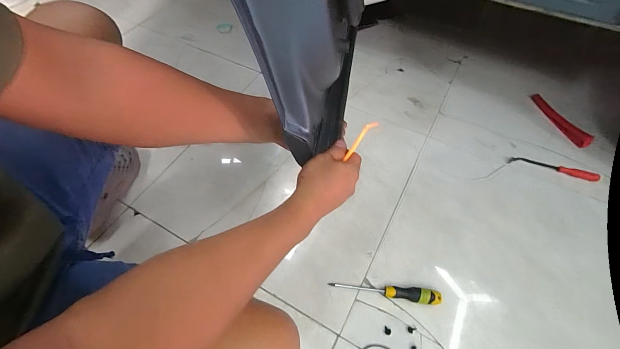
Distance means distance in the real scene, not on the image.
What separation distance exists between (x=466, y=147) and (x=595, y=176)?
32.7 cm

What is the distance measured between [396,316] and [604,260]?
1.677ft

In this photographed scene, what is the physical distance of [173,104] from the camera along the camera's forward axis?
30.4cm

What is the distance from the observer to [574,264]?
674 mm

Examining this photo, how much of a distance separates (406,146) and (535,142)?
0.393 m

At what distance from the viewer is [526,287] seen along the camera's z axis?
2.121 ft

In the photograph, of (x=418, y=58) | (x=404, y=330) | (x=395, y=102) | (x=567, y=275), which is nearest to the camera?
(x=404, y=330)

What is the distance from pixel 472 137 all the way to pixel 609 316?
0.508m

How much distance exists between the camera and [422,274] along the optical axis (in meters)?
0.660

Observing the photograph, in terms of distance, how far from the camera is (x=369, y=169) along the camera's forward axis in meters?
0.803

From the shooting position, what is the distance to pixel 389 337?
59.4 cm

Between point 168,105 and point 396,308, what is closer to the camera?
point 168,105

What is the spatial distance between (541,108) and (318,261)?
869mm

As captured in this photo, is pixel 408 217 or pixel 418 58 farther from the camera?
pixel 418 58

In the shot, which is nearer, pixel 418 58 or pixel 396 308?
pixel 396 308

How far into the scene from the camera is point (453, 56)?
108.6cm

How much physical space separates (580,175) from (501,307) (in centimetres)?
46.3

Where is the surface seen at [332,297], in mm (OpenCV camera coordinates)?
(48, 263, 631)

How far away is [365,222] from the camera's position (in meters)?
0.733

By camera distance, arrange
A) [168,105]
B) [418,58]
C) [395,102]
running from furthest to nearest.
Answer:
[418,58]
[395,102]
[168,105]

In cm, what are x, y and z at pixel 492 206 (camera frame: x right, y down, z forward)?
(46.5, 8.2, 75.1)

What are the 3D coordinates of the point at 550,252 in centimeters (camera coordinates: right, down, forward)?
(56.0, 18.3, 68.9)

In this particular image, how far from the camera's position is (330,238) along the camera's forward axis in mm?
711
